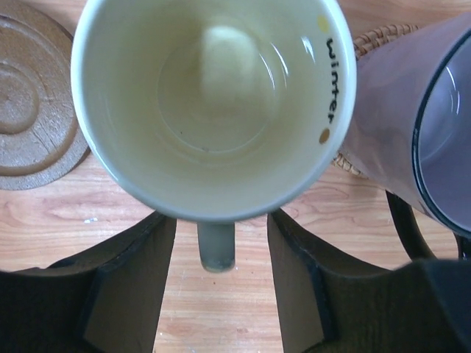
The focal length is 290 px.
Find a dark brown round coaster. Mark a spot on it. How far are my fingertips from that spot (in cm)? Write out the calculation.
Where the fingertips would meet: pixel (220, 212), depth ≈ 14.9 cm
Dark brown round coaster: pixel (43, 143), depth ≈ 17.2 cm
Ahead = object depth - fingertip depth = 17.2 - 14.9 = 2.3 cm
Right of the fingertips ≈ -10.9 cm
Down from the fingertips ≈ -3.8 cm
Straight-line distance = sqrt(ahead^2 + right^2 + down^2) = sqrt(2.3^2 + (-10.9)^2 + (-3.8)^2) = 11.8 cm
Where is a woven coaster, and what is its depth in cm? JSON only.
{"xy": [378, 37], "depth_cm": 17.4}
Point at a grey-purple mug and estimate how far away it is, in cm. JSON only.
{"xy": [408, 140], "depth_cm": 10.0}
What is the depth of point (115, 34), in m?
0.087
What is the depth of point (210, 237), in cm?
10.9
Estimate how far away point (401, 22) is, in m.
0.175
